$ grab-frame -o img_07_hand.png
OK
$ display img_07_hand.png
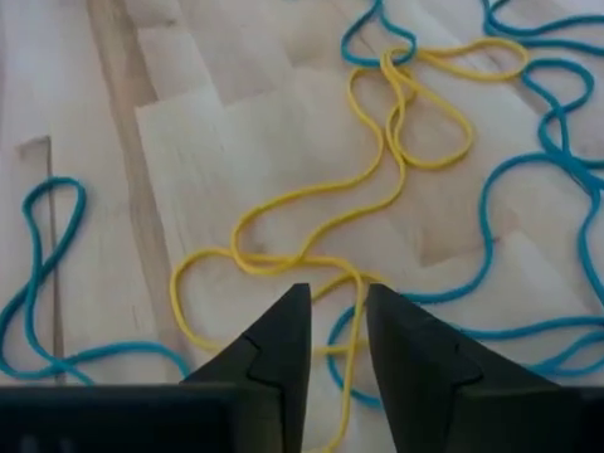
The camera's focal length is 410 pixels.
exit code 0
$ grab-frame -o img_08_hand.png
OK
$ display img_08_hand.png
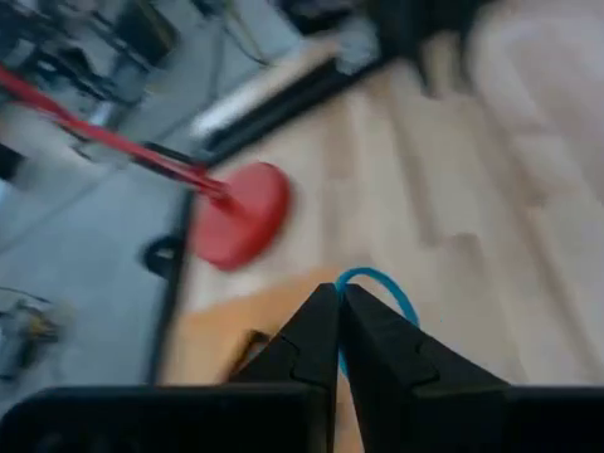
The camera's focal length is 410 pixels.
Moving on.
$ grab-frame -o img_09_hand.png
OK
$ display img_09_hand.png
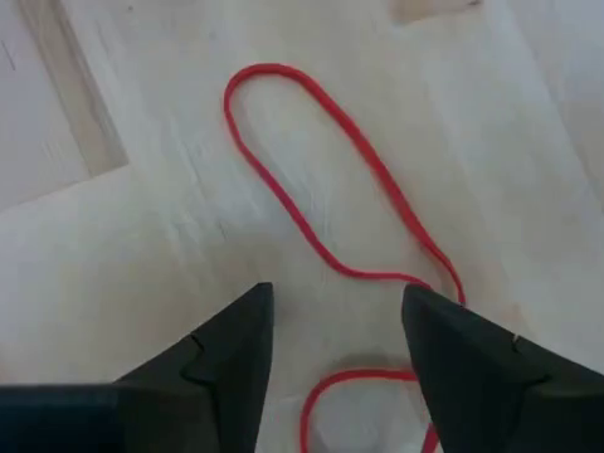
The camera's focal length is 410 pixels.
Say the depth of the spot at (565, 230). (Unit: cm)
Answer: 12.8 cm or so.
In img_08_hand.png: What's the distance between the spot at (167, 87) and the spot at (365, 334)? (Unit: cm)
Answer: It comes to 407.3 cm.
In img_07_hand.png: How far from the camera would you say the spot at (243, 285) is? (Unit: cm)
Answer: 15.3 cm, roughly.
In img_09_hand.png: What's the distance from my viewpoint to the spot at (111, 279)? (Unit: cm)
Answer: Around 10.1 cm.
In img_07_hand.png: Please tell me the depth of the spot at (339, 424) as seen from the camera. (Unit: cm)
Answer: Depth: 12.4 cm.
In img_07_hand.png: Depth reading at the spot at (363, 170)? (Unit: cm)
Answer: Estimated at 17.9 cm.
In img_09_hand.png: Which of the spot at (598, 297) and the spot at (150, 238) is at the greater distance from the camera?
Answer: The spot at (598, 297), I'd say.
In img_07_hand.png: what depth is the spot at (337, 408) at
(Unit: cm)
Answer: Maybe 12.6 cm.
